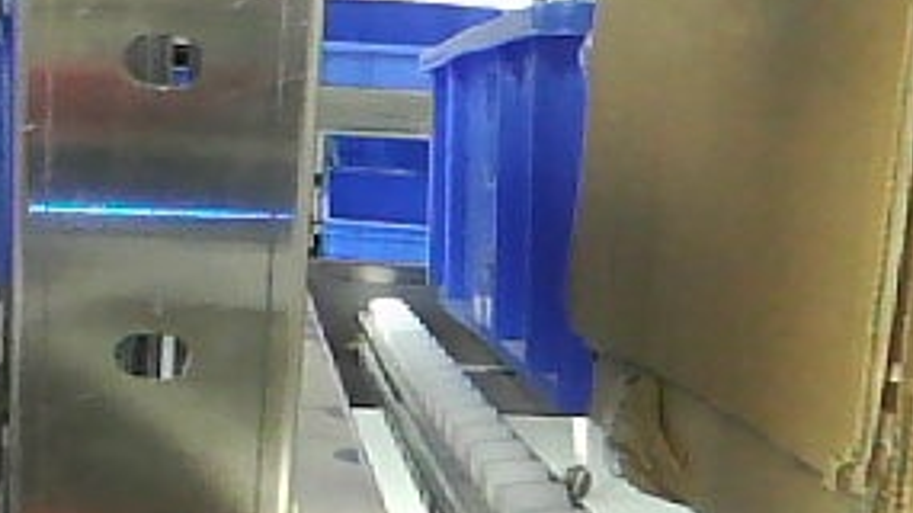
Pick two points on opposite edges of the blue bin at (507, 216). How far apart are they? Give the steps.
Real size ~ 16.4 cm
Edge pixels: (507, 14), (507, 354)
Size in the image = 354 - 14 = 340 px
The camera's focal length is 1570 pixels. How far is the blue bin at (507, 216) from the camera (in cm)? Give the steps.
Distance = focal length * real size / size in the image = 1570 * 16.4 / 340 = 75.7 cm
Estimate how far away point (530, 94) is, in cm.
70.6
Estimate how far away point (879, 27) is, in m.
0.313
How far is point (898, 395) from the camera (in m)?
0.304
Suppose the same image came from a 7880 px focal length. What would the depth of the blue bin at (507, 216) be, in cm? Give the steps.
Distance = focal length * real size / size in the image = 7880 * 16.4 / 340 = 380.1 cm
